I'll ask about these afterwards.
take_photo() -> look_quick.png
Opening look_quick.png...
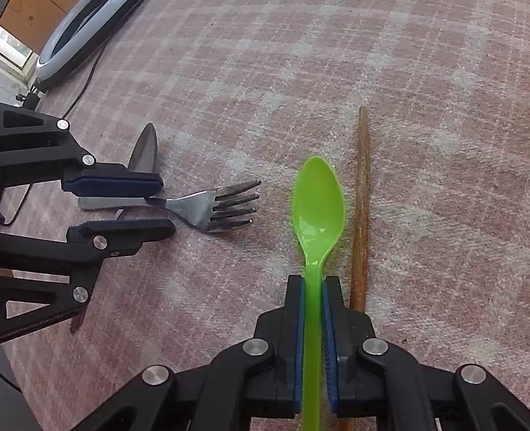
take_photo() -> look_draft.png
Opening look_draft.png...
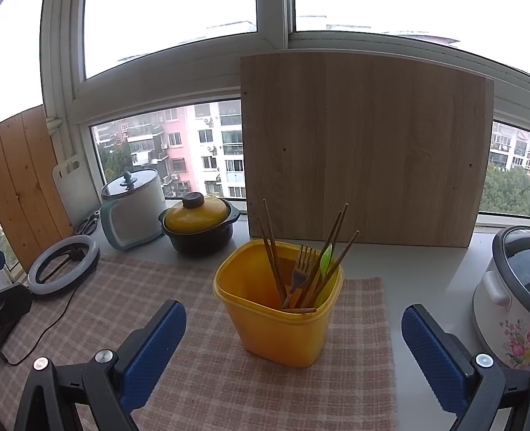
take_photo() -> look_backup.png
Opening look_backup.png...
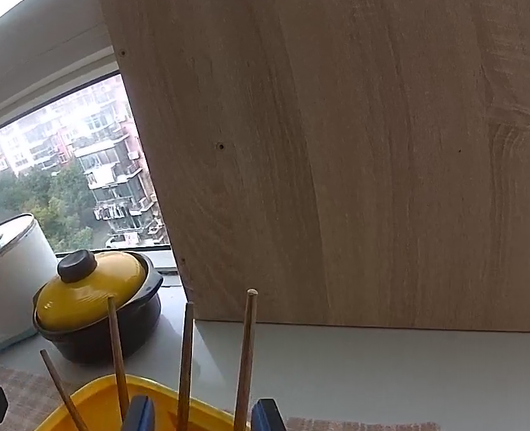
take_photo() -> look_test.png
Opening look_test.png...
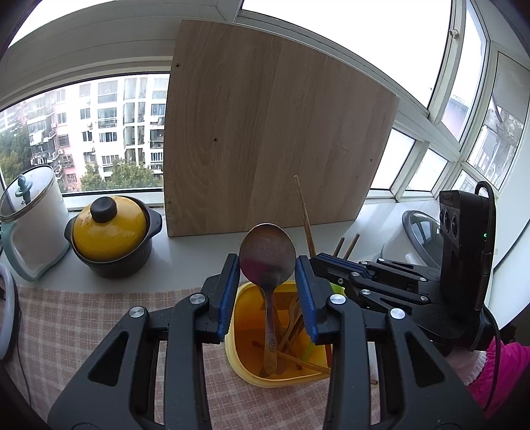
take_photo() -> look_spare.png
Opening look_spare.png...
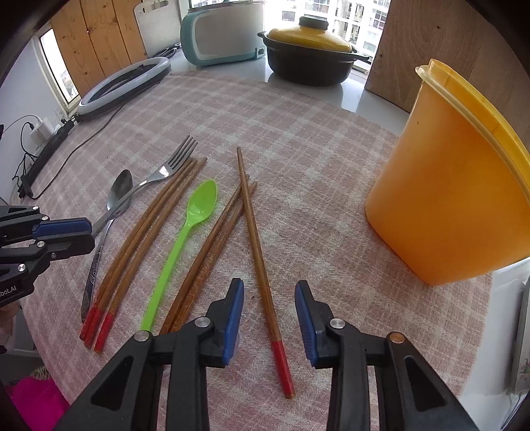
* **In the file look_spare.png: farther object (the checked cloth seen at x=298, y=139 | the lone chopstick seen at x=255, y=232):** The checked cloth
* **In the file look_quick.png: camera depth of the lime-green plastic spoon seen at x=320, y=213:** 5.1 inches
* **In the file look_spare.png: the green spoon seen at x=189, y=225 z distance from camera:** 6.3 inches
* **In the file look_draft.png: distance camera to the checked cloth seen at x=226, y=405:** 11.0 inches
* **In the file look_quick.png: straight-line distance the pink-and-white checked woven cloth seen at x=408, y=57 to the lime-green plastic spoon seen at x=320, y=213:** 3.9 inches
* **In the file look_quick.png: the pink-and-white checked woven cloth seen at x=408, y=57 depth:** 5.6 inches
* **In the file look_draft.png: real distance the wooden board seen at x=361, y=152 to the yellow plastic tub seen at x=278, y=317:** 14.9 inches
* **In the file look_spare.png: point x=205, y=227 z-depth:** 6.5 inches
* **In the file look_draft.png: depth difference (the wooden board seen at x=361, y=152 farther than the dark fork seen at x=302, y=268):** 6.1 inches
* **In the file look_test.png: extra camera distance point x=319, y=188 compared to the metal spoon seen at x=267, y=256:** 14.3 inches
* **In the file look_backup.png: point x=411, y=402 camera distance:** 12.1 inches
